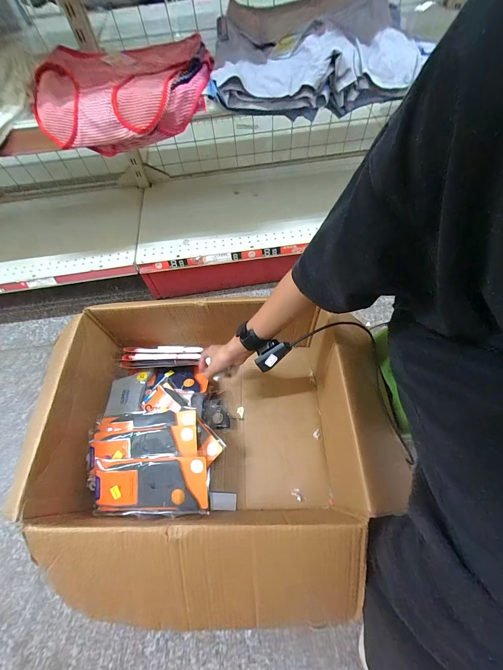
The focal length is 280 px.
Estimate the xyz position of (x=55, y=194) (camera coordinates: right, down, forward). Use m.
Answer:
(-0.647, -0.465, 0.911)

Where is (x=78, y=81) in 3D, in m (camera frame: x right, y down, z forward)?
(-0.334, -0.489, 0.533)

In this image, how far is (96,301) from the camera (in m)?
0.93

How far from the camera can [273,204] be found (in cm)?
93.7

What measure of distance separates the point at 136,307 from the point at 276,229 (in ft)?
1.43

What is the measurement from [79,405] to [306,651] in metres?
0.66

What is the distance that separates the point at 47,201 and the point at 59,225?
84mm

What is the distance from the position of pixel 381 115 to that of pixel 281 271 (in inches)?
22.77

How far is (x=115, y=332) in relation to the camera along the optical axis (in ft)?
2.28

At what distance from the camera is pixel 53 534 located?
1.374 ft

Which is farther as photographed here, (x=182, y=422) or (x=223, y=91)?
(x=182, y=422)

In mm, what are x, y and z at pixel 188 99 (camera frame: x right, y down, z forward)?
(-115, -429, 502)

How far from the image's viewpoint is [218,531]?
16.36 inches

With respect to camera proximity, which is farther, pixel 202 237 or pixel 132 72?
pixel 202 237

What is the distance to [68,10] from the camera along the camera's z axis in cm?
54.9

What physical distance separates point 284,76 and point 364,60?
0.467 ft

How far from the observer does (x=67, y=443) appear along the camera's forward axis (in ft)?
1.90

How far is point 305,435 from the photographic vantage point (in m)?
0.70

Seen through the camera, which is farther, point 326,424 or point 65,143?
point 326,424

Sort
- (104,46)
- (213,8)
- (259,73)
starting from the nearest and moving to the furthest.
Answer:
(259,73) → (104,46) → (213,8)

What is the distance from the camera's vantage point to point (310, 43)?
1.558 ft

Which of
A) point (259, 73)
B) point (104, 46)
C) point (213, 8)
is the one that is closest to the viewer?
point (259, 73)

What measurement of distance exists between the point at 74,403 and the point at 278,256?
2.063 ft
